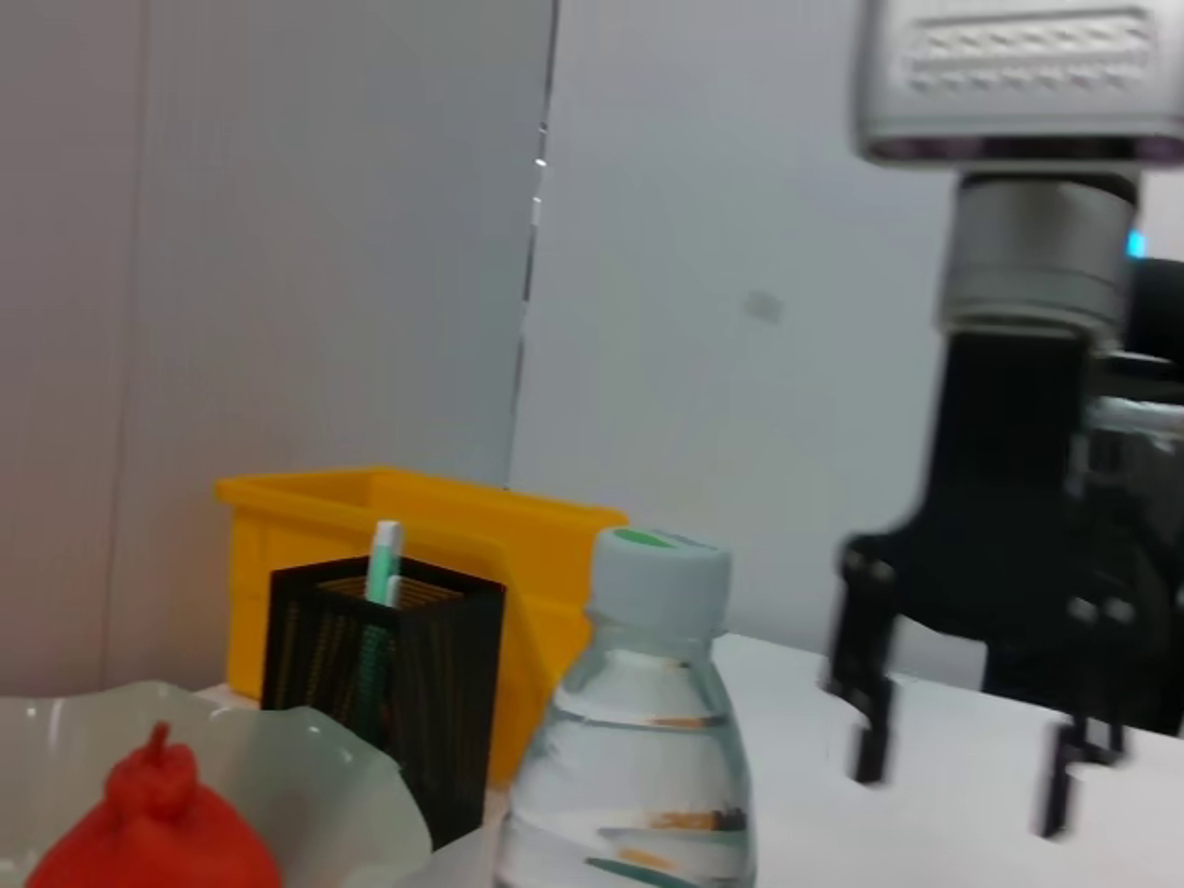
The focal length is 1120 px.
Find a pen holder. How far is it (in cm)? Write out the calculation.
Location: (404, 674)
Endpoints: (263, 687), (493, 709)
Size in pixels = √((493 − 263)² + (709 − 687)²) = 231 px
Real size ≈ 9.6 cm
Distance = focal length × real size ÷ size in pixels = 1120 × 9.6 ÷ 231 = 46.5 cm
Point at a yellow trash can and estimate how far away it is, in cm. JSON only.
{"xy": [528, 544], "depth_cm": 67.0}
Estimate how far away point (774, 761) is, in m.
0.623
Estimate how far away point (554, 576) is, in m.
0.663
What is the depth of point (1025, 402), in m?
0.335
